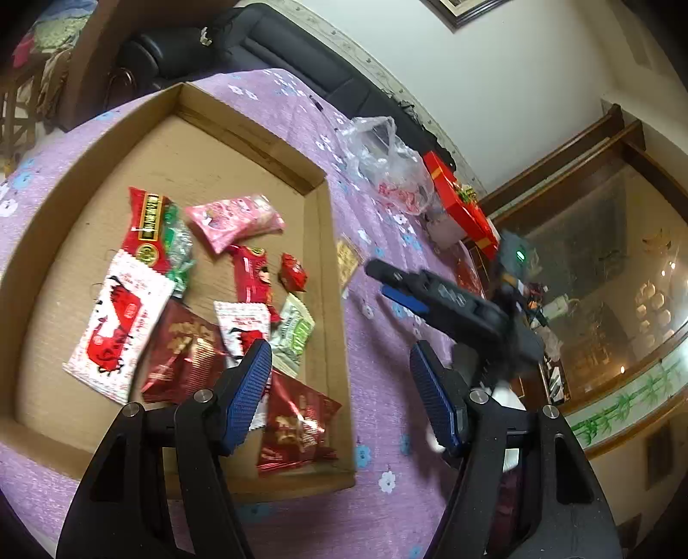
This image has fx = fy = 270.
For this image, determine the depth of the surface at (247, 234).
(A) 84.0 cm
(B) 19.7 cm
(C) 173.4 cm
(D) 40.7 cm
(B) 19.7 cm
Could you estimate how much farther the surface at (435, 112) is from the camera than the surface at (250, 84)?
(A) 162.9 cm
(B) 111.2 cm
(B) 111.2 cm
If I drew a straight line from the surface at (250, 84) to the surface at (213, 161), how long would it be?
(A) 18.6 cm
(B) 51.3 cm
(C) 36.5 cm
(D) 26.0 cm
(D) 26.0 cm
